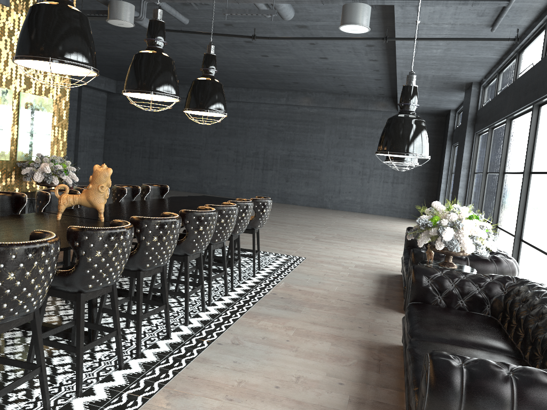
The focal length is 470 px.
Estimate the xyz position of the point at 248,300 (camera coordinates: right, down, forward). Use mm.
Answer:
(-285, 1148, 5432)

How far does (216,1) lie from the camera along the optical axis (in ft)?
21.8

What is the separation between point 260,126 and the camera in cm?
1860

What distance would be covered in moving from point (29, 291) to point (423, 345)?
7.99 feet

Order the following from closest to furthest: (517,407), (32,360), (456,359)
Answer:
(517,407)
(456,359)
(32,360)

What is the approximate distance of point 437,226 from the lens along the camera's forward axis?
459cm

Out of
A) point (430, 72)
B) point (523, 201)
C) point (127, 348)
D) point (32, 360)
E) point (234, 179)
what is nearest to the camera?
point (32, 360)

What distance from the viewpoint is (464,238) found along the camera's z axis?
4433 millimetres

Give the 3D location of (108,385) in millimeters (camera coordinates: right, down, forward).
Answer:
(-1112, 1253, 3197)

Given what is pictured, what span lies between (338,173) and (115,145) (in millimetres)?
9667

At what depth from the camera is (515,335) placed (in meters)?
3.50

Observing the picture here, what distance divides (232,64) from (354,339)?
11.0m

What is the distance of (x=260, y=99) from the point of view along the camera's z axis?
18360 mm

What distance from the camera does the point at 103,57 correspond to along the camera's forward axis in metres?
14.9

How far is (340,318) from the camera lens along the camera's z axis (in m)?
5.10

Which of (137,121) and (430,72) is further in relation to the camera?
(137,121)

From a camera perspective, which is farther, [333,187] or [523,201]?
[333,187]

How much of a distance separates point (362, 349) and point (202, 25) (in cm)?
806

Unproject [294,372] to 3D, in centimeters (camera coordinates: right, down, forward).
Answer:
(16, 134, 368)

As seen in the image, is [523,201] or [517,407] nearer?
[517,407]

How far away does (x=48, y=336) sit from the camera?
326cm

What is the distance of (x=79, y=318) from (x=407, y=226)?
1287cm

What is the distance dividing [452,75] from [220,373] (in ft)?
29.0
